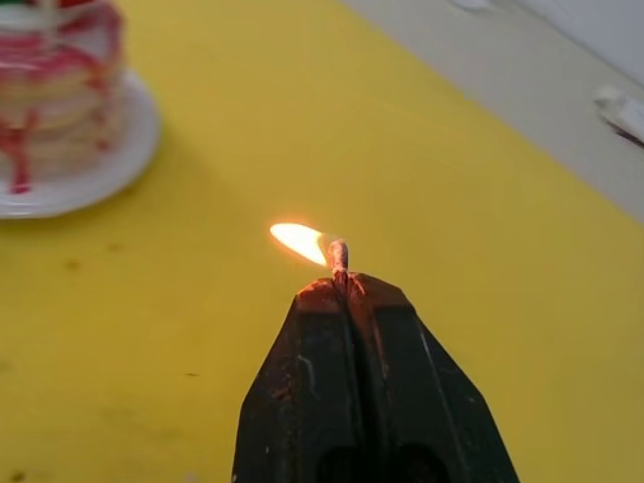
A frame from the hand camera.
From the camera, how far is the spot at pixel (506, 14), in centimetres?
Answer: around 56.4 centimetres
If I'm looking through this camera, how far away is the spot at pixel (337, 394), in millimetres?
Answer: around 64 millimetres
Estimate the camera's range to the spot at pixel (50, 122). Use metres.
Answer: around 0.185 metres
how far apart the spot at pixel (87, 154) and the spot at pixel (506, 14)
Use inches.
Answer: around 20.5 inches
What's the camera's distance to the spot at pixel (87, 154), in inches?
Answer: around 8.1 inches
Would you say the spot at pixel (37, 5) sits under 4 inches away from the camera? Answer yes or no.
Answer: no
